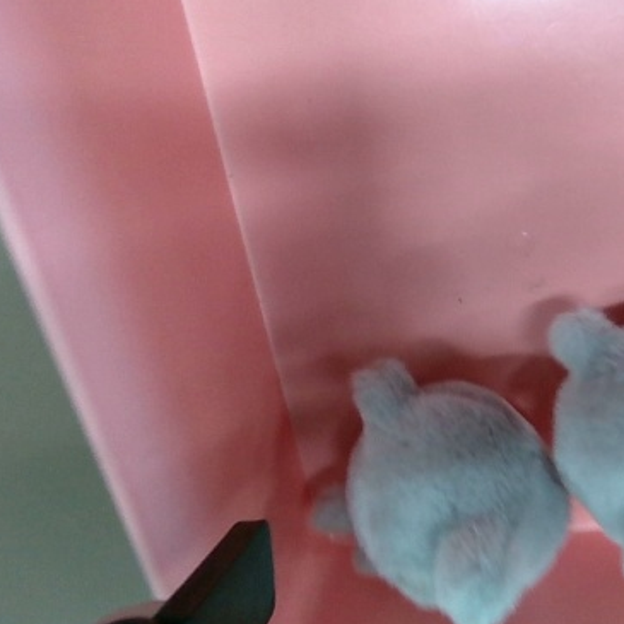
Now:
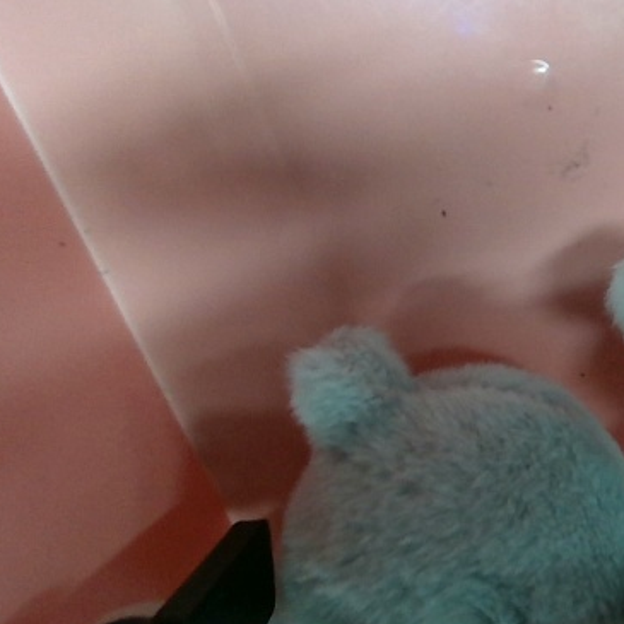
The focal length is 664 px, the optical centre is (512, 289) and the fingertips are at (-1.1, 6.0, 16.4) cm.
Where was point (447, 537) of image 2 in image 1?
[421, 467]
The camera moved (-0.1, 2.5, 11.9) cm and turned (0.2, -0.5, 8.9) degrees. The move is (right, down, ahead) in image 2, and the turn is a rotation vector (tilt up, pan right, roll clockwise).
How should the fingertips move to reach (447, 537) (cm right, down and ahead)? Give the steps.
In image 1: (421, 467)
Lens distortion: small
Corrected for the turn = (421, 467) rotated by (-0.2, 0.5, -8.9) degrees = (456, 481)
Shift in y = 481 - 537 = -56 px
Pixels from centre = 481 - 289 = 192 px
Depth = (focal length * move down - pixels from centre * move ahead) / shift = (664 * 2.5 - 192 * 11.9) / (-56) = (1660 - 2284.8) / (-56) = -624.8 / (-56) = 11.2 cm
Right of the camera = (x - centre x) * depth / focal length = (447 - 512) * 11.2 / 664 = -1.1 cm
Down from the camera = (y - centre y) * depth / focal length = (537 - 289) * 11.2 / 664 = 4.2 cm
From the fingertips = (right, down, depth) - fingertips = (-1.1, 4.2, 11.2) - (-1.1, 6.0, 16.4) = (0.0, -1.8, -5.2) cm
Between the fingers? no
